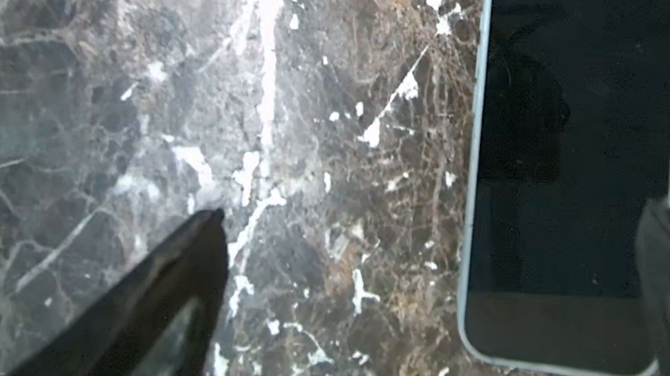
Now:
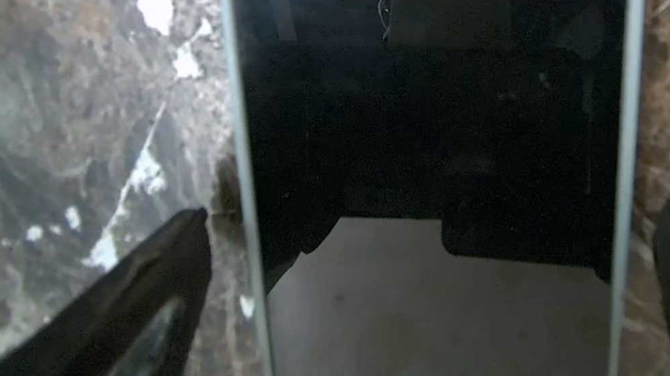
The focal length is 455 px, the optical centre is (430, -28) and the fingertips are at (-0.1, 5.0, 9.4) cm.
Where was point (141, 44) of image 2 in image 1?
[422, 13]
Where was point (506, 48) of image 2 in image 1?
[616, 36]
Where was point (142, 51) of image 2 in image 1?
[422, 17]
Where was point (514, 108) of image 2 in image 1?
[622, 60]
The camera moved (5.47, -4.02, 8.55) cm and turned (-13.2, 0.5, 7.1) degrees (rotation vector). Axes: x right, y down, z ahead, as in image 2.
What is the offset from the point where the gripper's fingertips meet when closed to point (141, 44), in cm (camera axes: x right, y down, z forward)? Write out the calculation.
In image 1: (422, 13)
Lens distortion: small
Corrected for the turn = (422, 13) rotated by (13.2, -0.5, -7.1) degrees = (417, -91)
Parallax in x = 417 − 141 = 276 px
Pixels from centre = 417 − 430 = -13 px
Depth = (focal length × move right − pixels from centre × move ahead) / parallax = (455 × 5.47 − (-13) × 8.55) / 276 = (2488.85 − (-111.15)) / 276 = 2600 / 276 = 9.4 cm
Right of the camera = (x − centre x) × depth / focal length = (141 − 430) × 9.4 / 455 = -6.0 cm
Down from the camera = (y − centre y) × depth / focal length = (44 − (-28)) × 9.4 / 455 = 1.5 cm
From the fingertips = (right, down, depth) − fingertips = (-6.0, 1.5, 9.4) − (-0.1, 5.0, 9.4) = (-5.9, -3.5, 0.0) cm
Between the fingers? no
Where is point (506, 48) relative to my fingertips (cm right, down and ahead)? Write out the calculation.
In image 1: (616, 36)
Lens distortion: small
Corrected for the turn = (616, 36) rotated by (13.2, -0.5, -7.1) degrees = (611, -92)
Parallax in y = -92 − 48 = -140 px
Pixels from centre = -92 − (-28) = -64 px
Depth = (focal length × move down − pixels from centre × move ahead) / parallax = (455 × (-4.02) − (-64) × 8.55) / (-140) = (-1829.1 − (-547.2)) / (-140) = -1281.9 / (-140) = 9.2 cm
Right of the camera = (x − centre x) × depth / focal length = (506 − 430) × 9.2 / 455 = 1.5 cm
Down from the camera = (y − centre y) × depth / focal length = (48 − (-28)) × 9.2 / 455 = 1.5 cm
From the fingertips = (right, down, depth) − fingertips = (1.5, 1.5, 9.2) − (-0.1, 5.0, 9.4) = (1.6, -3.5, -0.2) cm
Between the fingers? no
